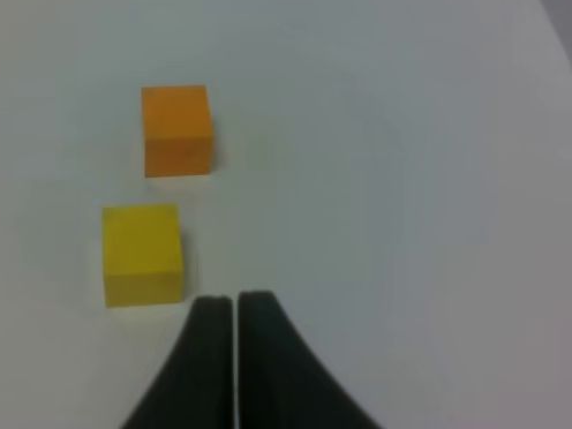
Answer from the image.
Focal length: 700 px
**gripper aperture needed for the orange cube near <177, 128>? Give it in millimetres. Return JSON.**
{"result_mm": 41}

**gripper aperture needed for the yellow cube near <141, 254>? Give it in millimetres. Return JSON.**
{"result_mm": 40}

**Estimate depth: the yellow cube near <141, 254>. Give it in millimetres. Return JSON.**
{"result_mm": 357}

